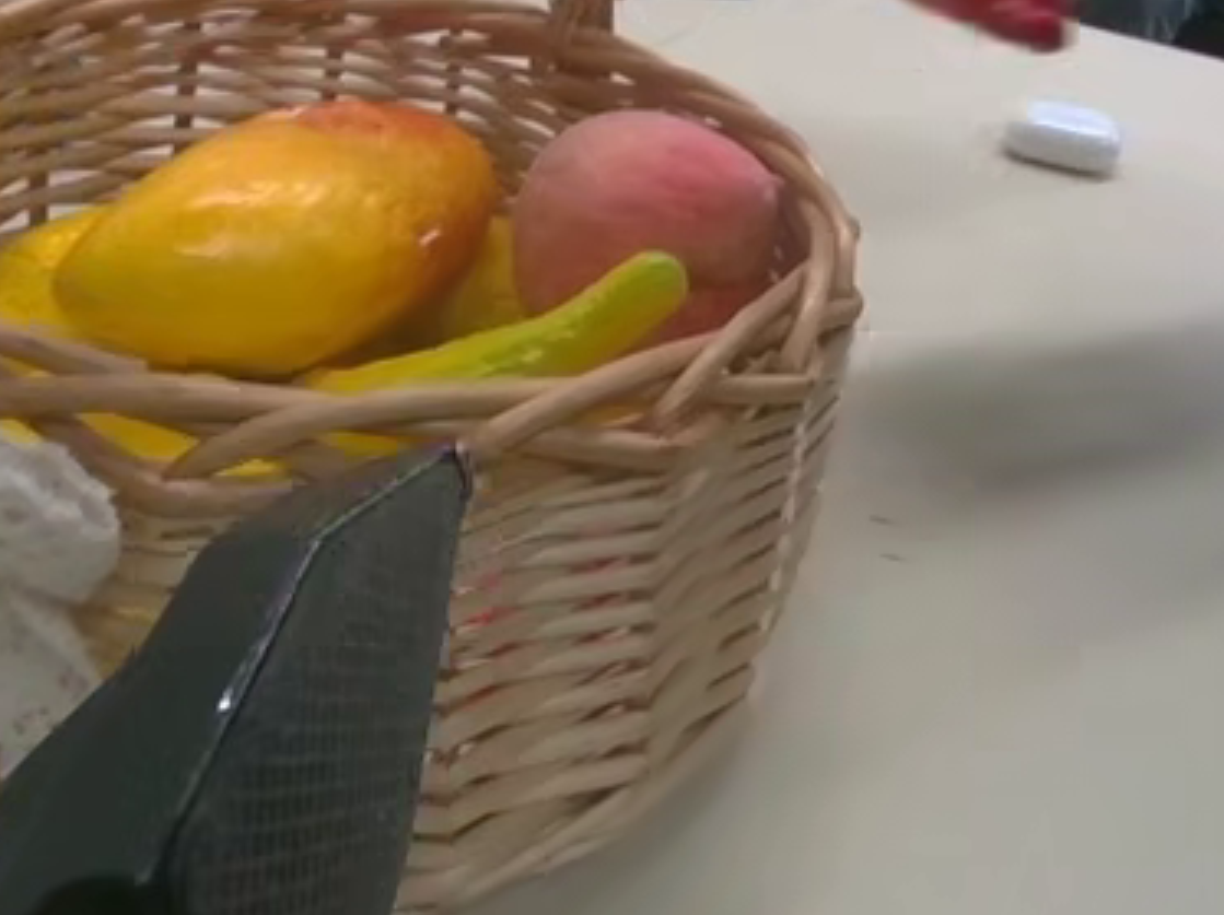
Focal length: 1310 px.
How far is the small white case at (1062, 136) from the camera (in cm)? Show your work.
Real span ≈ 5.2 cm
Opposite edges: (1008, 123), (1120, 151)
Apparent span = √((1120 - 1008)² + (151 - 123)²) = 115 px
Distance from the camera = focal length · real span / apparent span = 1310 · 5.2 / 115 = 59.2 cm
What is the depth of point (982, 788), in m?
0.271
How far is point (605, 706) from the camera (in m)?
0.223
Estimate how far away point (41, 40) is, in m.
0.284
